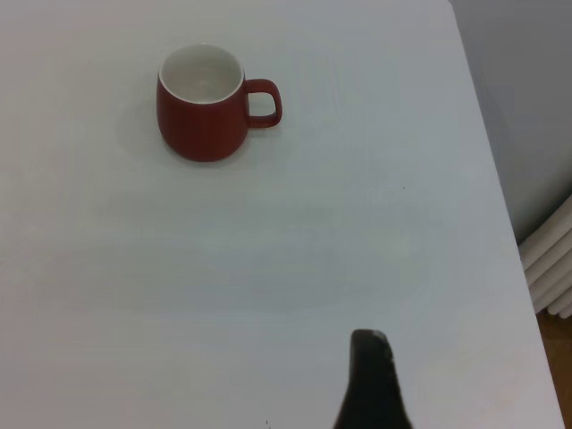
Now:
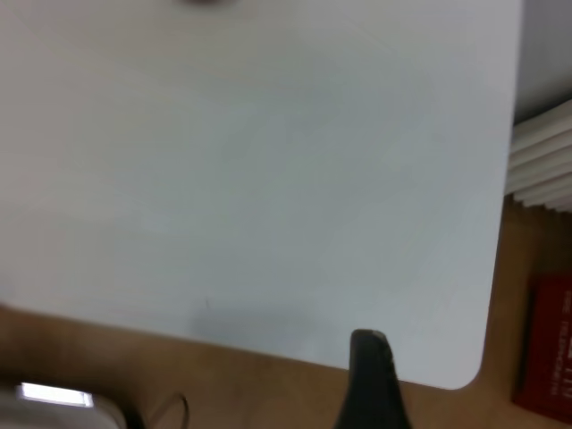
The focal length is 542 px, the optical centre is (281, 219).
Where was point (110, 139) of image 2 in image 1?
[156, 286]
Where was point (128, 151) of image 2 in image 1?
[173, 292]
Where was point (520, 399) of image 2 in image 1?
out of view
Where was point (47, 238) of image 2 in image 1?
[110, 386]
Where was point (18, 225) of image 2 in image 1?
[81, 379]
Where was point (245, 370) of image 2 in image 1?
out of view
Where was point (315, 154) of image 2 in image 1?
[343, 261]
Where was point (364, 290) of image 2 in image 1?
[426, 381]
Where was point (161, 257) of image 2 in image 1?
[219, 385]
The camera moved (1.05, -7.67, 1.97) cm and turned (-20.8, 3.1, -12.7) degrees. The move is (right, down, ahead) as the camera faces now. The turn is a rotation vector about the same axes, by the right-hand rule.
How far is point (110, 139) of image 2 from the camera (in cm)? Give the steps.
In image 1: (156, 286)
Lens distortion: small
Corrected for the turn = (156, 286) rotated by (20.8, -3.1, 12.7) degrees = (130, 53)
Parallax in y = 53 - 139 = -86 px
Pixels from centre = 53 - 219 = -166 px
Depth = (focal length · move down - pixels from centre · move ahead) / parallax = (542 · (-7.67) - (-166) · 1.97) / (-86) = (-4157.14 - (-327.02)) / (-86) = -3830.12 / (-86) = 44.5 cm
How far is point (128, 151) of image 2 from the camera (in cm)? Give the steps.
In image 1: (173, 292)
Lens distortion: small
Corrected for the turn = (173, 292) rotated by (20.8, -3.1, 12.7) degrees = (147, 63)
Parallax in y = 63 - 151 = -88 px
Pixels from centre = 63 - 219 = -156 px
Depth = (focal length · move down - pixels from centre · move ahead) / parallax = (542 · (-7.67) - (-156) · 1.97) / (-88) = (-4157.14 - (-307.32)) / (-88) = -3849.82 / (-88) = 43.7 cm
